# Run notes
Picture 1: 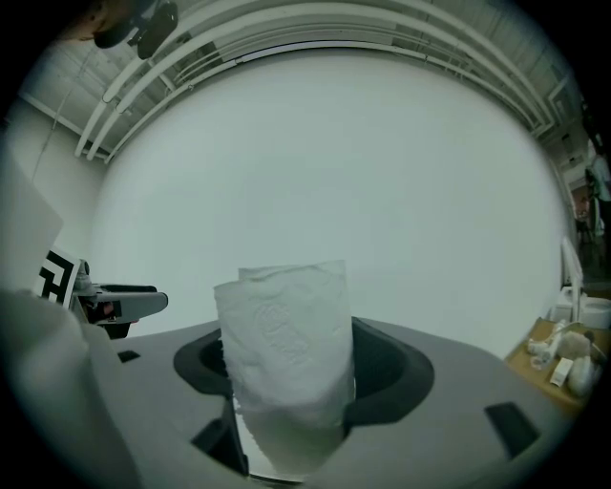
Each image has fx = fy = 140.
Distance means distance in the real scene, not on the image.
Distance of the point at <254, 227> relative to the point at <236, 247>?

0.070 metres.

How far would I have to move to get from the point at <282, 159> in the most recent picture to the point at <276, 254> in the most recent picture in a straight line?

0.271 metres.

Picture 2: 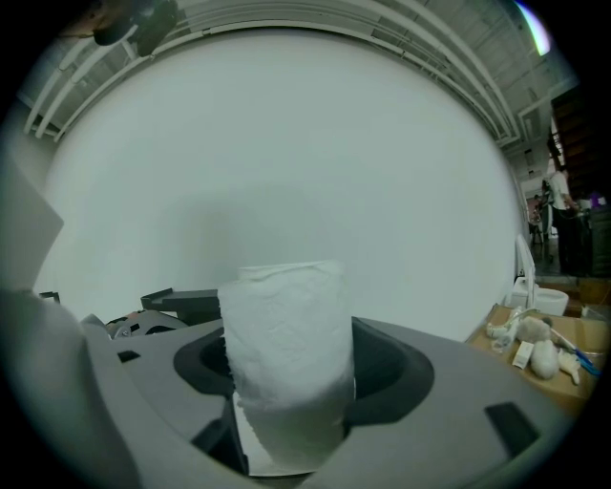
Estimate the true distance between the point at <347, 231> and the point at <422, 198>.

0.284 metres.

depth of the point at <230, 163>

0.269 metres.

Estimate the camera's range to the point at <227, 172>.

0.267 metres.

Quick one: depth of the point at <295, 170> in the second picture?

0.290 metres.

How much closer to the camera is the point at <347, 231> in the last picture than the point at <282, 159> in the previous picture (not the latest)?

0.076 metres.

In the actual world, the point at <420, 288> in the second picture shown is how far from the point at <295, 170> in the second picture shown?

0.440 metres.

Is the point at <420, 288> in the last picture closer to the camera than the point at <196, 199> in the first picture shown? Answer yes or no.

Yes.

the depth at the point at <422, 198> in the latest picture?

0.347 metres.

